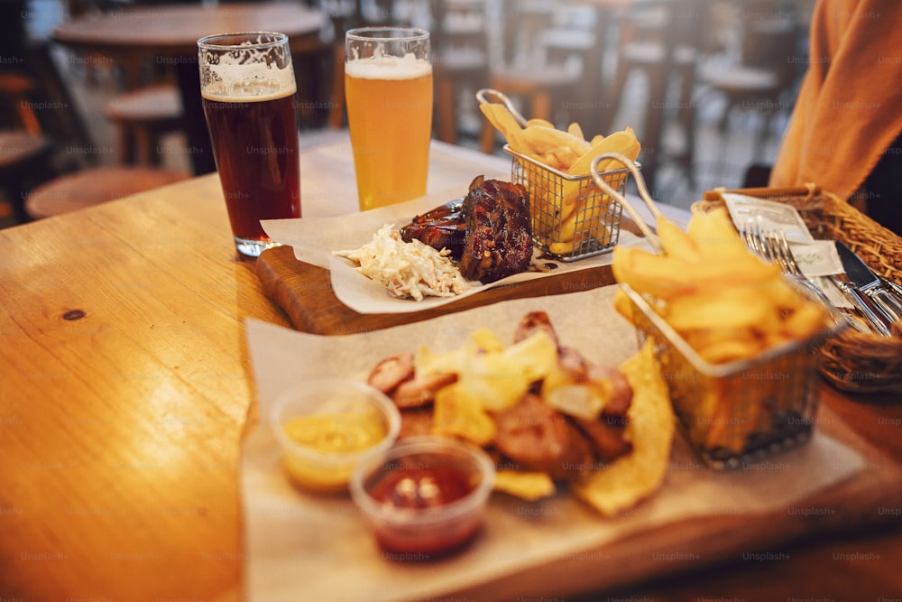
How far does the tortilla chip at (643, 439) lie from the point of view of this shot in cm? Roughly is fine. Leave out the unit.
46
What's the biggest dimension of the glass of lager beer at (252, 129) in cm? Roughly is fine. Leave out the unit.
16
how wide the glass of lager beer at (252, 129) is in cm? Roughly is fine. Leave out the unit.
7
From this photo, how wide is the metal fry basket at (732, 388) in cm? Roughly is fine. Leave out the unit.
9
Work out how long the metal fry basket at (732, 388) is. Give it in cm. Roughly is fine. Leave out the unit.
17
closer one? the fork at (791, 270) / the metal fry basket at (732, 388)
metal fry basket
